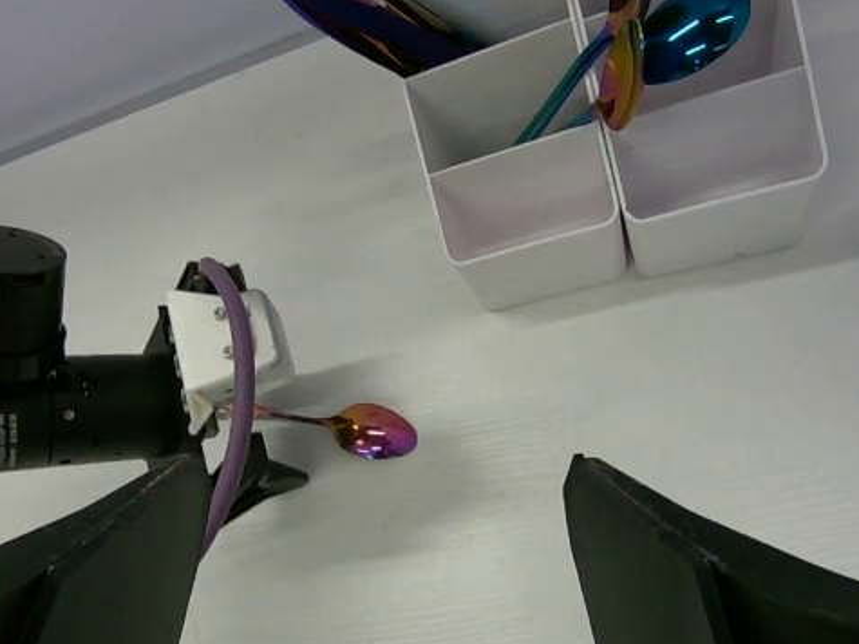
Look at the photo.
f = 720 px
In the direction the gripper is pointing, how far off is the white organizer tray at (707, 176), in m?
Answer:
About 0.268 meters
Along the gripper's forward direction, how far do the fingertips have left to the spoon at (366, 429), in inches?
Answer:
About 7.2 inches
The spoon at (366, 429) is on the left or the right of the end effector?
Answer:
Left
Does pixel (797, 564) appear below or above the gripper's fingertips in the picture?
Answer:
Below
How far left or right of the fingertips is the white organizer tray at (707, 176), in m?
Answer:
Right: 0.184 meters
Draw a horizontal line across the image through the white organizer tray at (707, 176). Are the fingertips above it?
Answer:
No
